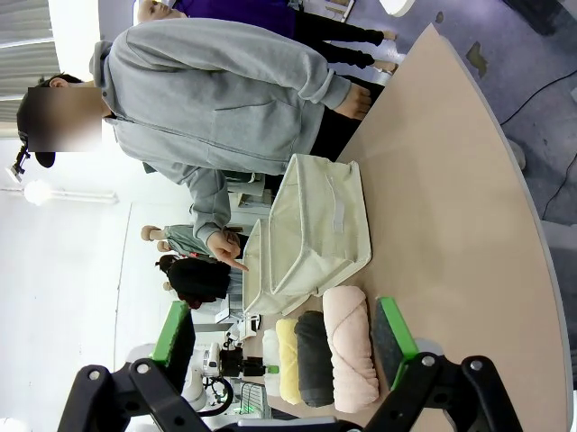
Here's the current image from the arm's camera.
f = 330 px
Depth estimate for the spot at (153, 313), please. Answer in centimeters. 429 cm.
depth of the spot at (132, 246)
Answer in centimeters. 454 cm.
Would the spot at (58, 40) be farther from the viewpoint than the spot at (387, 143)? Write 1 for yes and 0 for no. 1
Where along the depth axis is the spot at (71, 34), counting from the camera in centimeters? 208 cm.
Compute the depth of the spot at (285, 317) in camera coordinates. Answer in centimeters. 104 cm.
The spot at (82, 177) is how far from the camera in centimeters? 415 cm.
